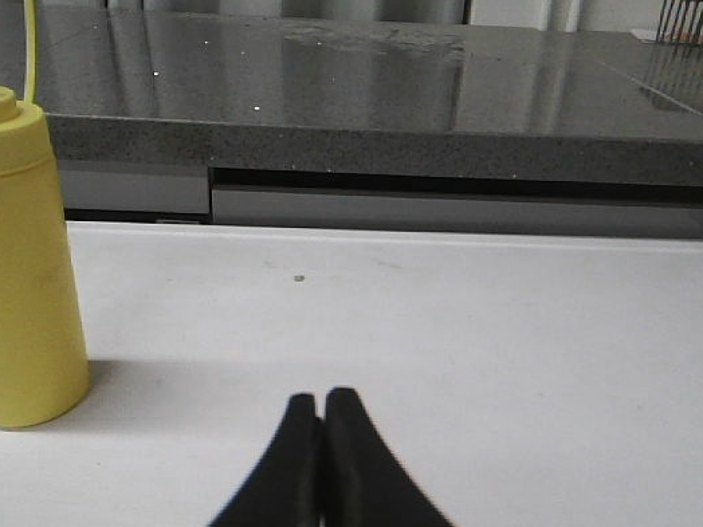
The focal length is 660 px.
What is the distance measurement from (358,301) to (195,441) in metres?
0.178

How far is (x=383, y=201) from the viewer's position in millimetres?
591

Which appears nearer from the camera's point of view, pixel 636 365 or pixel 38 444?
pixel 38 444

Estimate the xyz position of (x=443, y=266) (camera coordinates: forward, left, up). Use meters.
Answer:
(0.544, -0.075, -0.002)

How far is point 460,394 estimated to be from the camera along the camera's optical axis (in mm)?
399

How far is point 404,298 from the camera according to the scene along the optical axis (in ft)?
1.625

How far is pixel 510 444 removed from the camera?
36.4cm

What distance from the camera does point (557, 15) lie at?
110.0cm

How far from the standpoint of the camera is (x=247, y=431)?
0.359 meters

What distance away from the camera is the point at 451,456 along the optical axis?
0.353 m

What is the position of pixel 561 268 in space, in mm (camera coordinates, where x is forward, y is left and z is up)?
(550, -171, -4)

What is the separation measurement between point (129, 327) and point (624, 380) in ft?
1.052

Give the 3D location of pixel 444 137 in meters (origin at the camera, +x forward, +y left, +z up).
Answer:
(0.549, -0.077, 0.104)

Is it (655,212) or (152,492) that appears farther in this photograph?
(655,212)

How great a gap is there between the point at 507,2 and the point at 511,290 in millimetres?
738

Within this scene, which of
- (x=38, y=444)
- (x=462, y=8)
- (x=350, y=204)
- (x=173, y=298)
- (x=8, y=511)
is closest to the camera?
(x=8, y=511)

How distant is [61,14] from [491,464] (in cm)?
94.3

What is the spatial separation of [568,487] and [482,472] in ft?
0.137

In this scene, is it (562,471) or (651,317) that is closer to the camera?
(562,471)

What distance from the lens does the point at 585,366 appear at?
43.2cm

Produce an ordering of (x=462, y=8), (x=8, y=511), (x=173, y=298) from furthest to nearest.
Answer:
(x=462, y=8) → (x=173, y=298) → (x=8, y=511)

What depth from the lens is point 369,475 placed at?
85 mm

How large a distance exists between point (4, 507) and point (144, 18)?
860 millimetres
